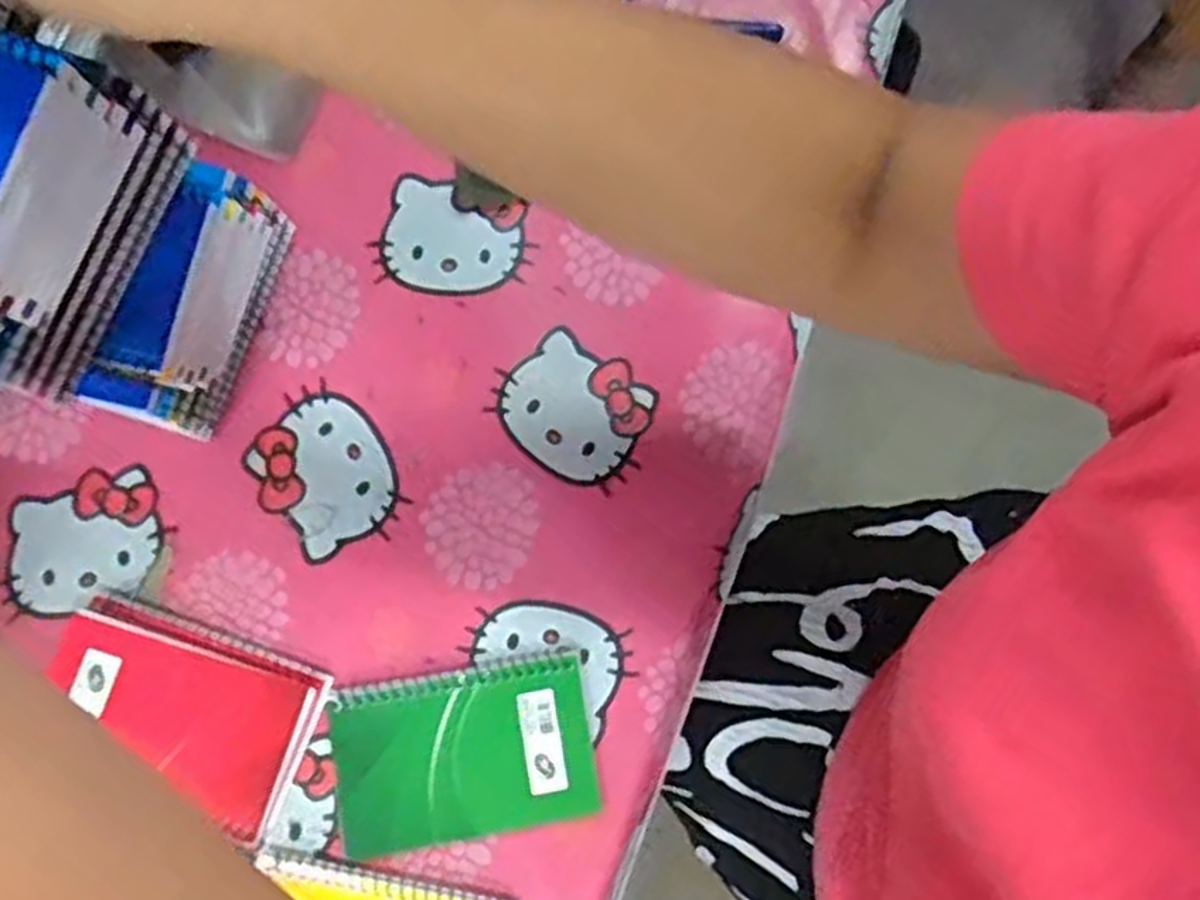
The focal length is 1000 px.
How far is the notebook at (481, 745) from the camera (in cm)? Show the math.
Edges: (334, 778), (592, 733)
Real size ~ 13.6 cm
Size in the image = sqrt((592 - 334)**2 + (778 - 733)**2) = 262 px
Distance from the camera = focal length * real size / size in the image = 1000 * 13.6 / 262 = 51.9 cm
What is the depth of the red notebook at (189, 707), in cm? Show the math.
Edges: (55, 653), (299, 765)
Real size ~ 13.9 cm
Size in the image = sqrt((299 - 55)**2 + (765 - 653)**2) = 268 px
Distance from the camera = focal length * real size / size in the image = 1000 * 13.9 / 268 = 51.9 cm
